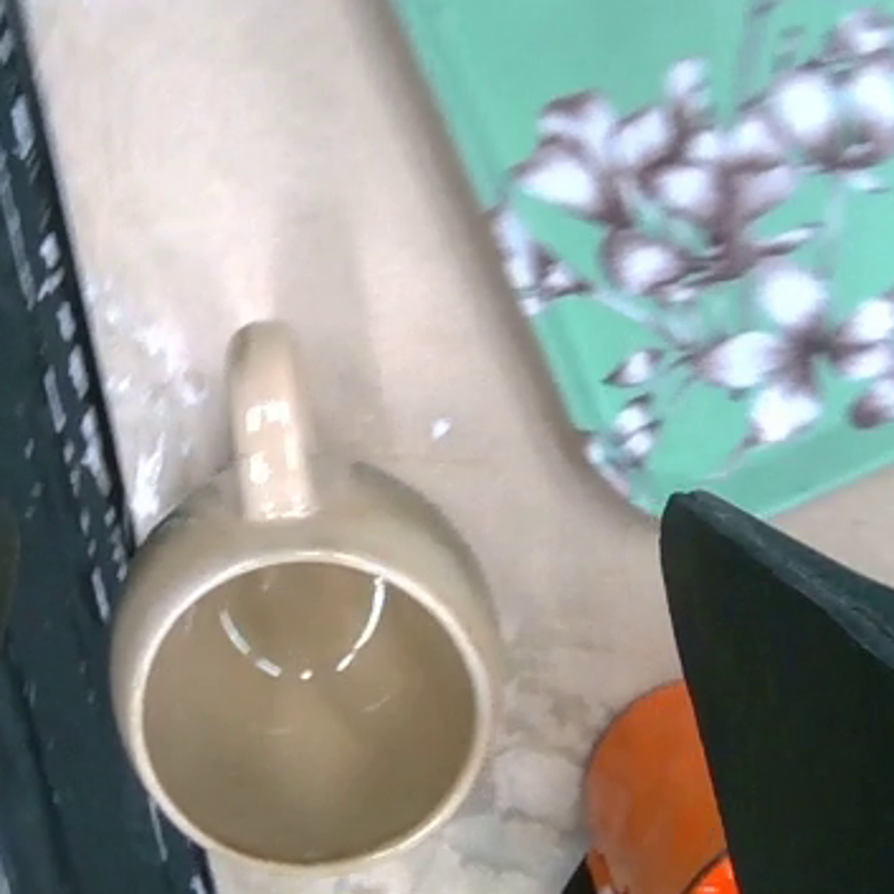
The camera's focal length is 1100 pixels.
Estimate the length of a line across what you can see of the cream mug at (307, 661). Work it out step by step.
Real span ≈ 10.1 cm
Edges: (222, 850), (391, 476)
Span in pixels = √((391 - 222)² + (850 - 476)²) = 410 px
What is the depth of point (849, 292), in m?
0.330
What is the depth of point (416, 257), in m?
0.325
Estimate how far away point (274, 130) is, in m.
0.316
